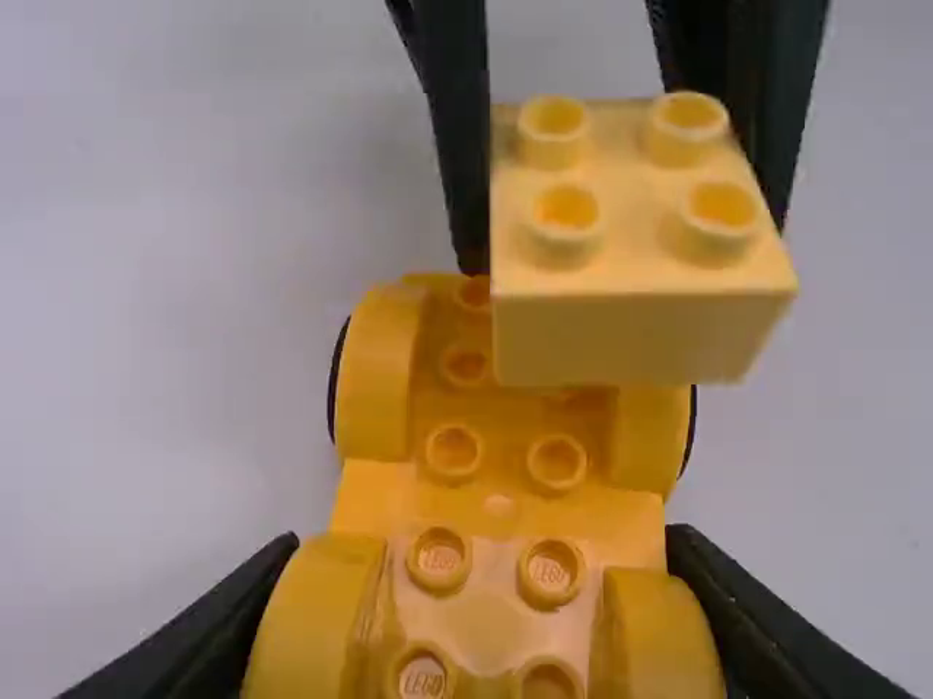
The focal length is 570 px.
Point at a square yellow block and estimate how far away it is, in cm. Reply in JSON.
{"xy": [634, 241], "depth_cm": 6.3}
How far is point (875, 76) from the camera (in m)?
0.204
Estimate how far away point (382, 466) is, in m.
0.087
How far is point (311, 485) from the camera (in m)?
0.111
